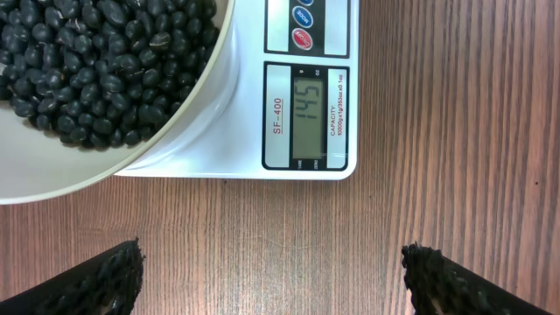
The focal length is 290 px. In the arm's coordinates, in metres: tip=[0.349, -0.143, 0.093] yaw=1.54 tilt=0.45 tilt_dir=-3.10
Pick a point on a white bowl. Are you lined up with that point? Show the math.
White bowl: at (47, 170)
Going straight down, the gripper lands at: (284, 205)
Error right in the picture ≈ -0.109 m
Error up in the picture ≈ 0.027 m
Picture right, in the arm's axes = (cos(yaw), sin(yaw)) = (cos(1.54), sin(1.54)) = (0.031, 1.000)
Picture up, in the arm's axes = (-sin(yaw), cos(yaw)) = (-1.000, 0.031)
Move = error right * picture right + error up * picture up = -0.109 * (0.031, 1.000) + 0.027 * (-1.000, 0.031) = (-0.030, -0.108) m
New position = tip + move = (0.349, -0.143) + (-0.030, -0.108) = (0.319, -0.251) m
Distance to move = sqrt((-0.030)^2 + (-0.108)^2) = 0.112 m
Lined up (within 0.02 m)? 0.112 >= 0.02, so no
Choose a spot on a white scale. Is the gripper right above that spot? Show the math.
White scale: at (281, 136)
Going straight down, the gripper lands at: (284, 205)
Error right in the picture ≈ -0.002 m
Error up in the picture ≈ 0.047 m
Picture right, in the arm's axes = (cos(yaw), sin(yaw)) = (cos(1.54), sin(1.54)) = (0.031, 1.000)
Picture up, in the arm's axes = (-sin(yaw), cos(yaw)) = (-1.000, 0.031)
Move = error right * picture right + error up * picture up = -0.002 * (0.031, 1.000) + 0.047 * (-1.000, 0.031) = (-0.047, -0.001) m
New position = tip + move = (0.349, -0.143) + (-0.047, -0.001) = (0.302, -0.144) m
Distance to move = sqrt((-0.047)^2 + (-0.001)^2) = 0.047 m
Lined up (within 0.02 m)? 0.047 >= 0.02, so no
